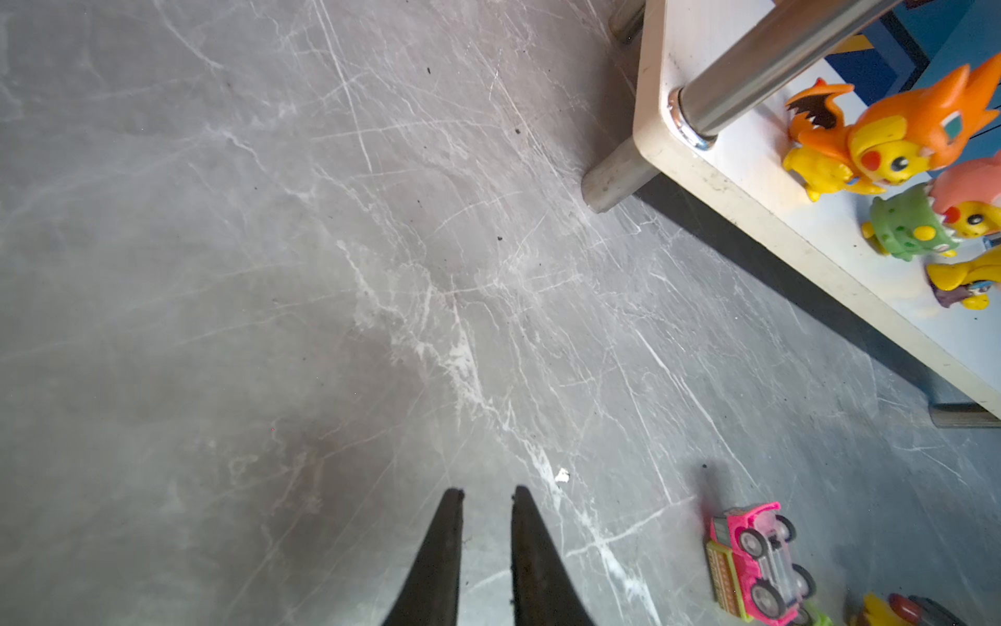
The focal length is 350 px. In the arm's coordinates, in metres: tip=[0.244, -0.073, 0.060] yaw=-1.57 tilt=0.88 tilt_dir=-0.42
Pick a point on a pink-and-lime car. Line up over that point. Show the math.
Pink-and-lime car: pixel (756, 531)
Going straight down, the gripper lands at: (427, 483)
Error right in the image ≈ 0.152 m
Error up in the image ≈ -0.025 m
Image right, in the arm's axes = (cos(yaw), sin(yaw)) = (cos(-1.57), sin(-1.57)) = (0.001, -1.000)
Image up, in the arm's axes = (-sin(yaw), cos(yaw)) = (1.000, 0.001)
Move = error right × image right + error up × image up = 0.152 × (0.001, -1.000) + (-0.025) × (1.000, 0.001) = (-0.025, -0.152) m
New position = tip + move = (0.244, -0.073) + (-0.025, -0.152) = (0.219, -0.225) m
Length of the move = √((-0.025)² + (-0.152)²) = 0.154 m
Lined up before moving (within 0.02 m)? 0.154 ≥ 0.02, so no
